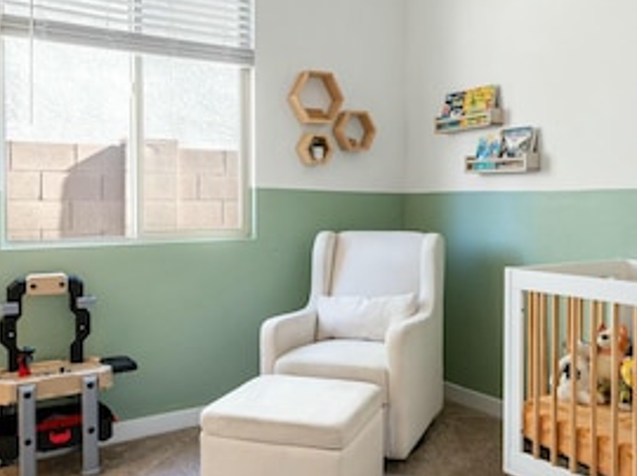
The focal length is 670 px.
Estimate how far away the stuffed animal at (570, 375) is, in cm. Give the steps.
Edge pixels: (572, 352), (572, 401)
Real span ≈ 16.5 cm
Span in the image = 401 - 352 = 49 px
Distance from the camera = focal length × real span / span in the image = 670 × 16.5 / 49 = 225.6 cm
